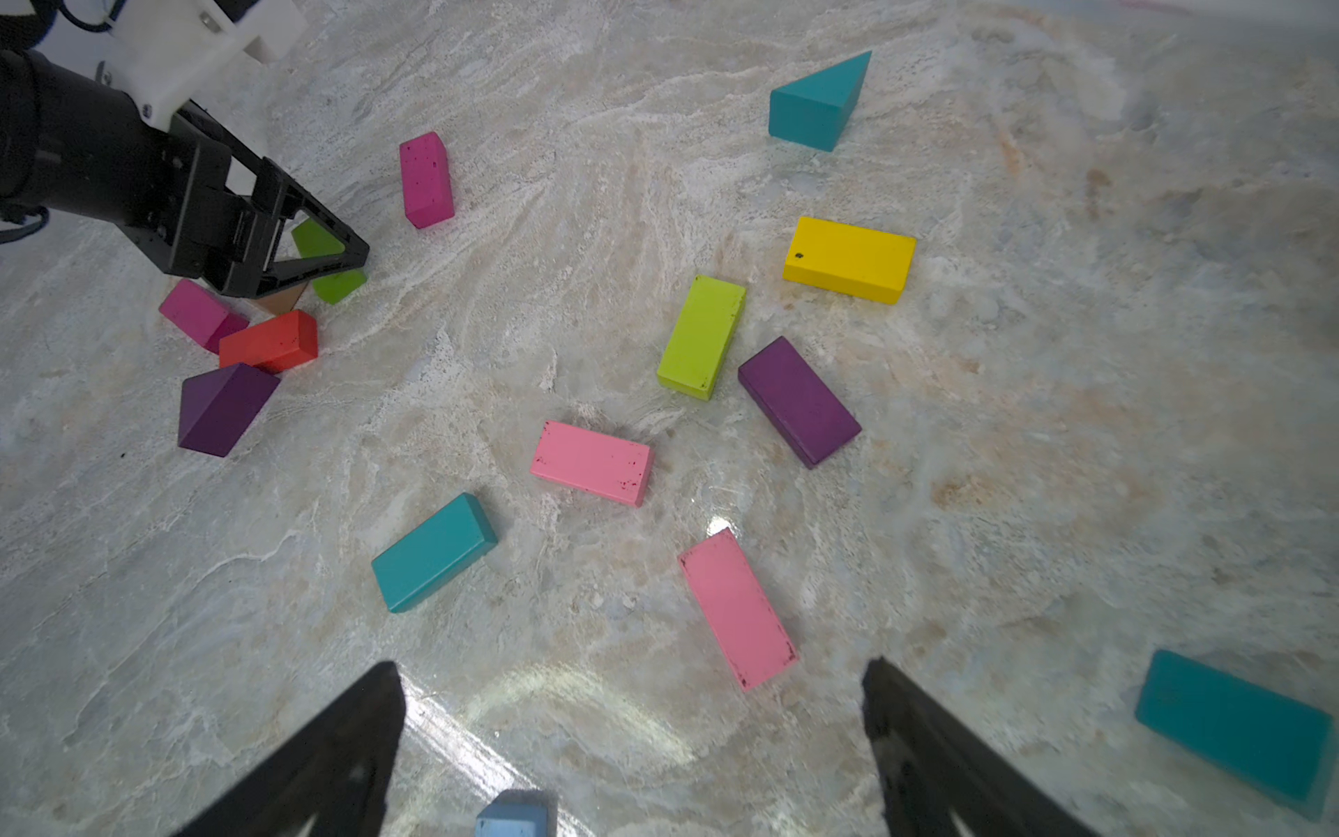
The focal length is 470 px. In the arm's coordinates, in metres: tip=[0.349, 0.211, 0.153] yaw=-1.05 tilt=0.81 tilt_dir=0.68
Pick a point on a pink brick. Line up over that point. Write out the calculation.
Pink brick: pixel (738, 608)
Where the gripper would land: (690, 633)
Error right in the picture ≈ 0.024 m
Error up in the picture ≈ 0.012 m
Picture right, in the arm's axes = (cos(yaw), sin(yaw)) = (cos(-1.05), sin(-1.05)) = (0.498, -0.867)
Picture up, in the arm's axes = (-sin(yaw), cos(yaw)) = (0.867, 0.498)
Move = error right * picture right + error up * picture up = 0.024 * (0.498, -0.867) + 0.012 * (0.867, 0.498) = (0.022, -0.015) m
Goal = tip + move = (0.349, 0.211) + (0.022, -0.015) = (0.371, 0.196) m
Length of the move = sqrt(0.022^2 + (-0.015)^2) = 0.027 m
Lined up already (within 0.02 m)? 0.027 >= 0.02, so no
